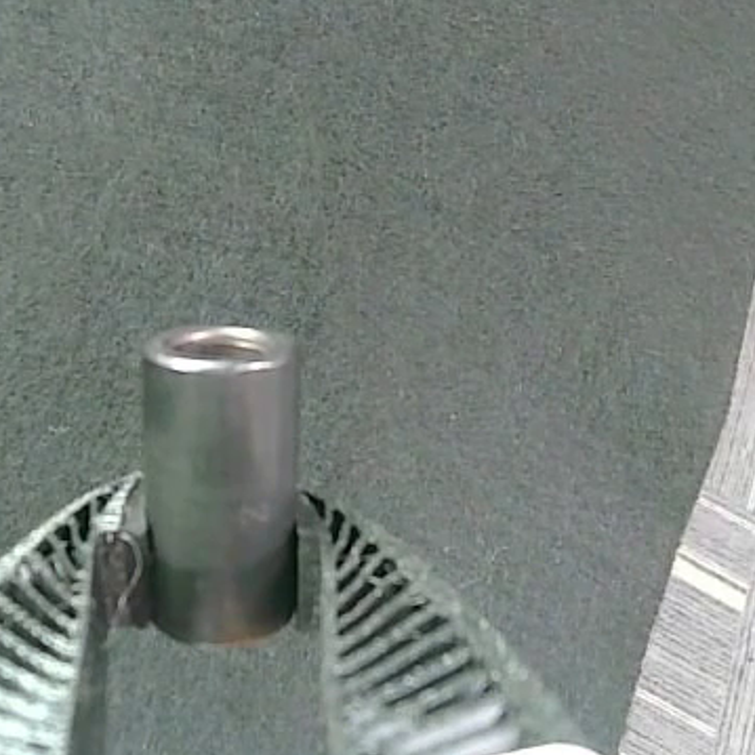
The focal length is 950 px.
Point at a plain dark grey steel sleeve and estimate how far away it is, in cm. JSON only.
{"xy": [219, 436], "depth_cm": 11.5}
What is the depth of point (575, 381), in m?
0.225
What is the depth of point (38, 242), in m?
0.208
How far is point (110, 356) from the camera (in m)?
0.200
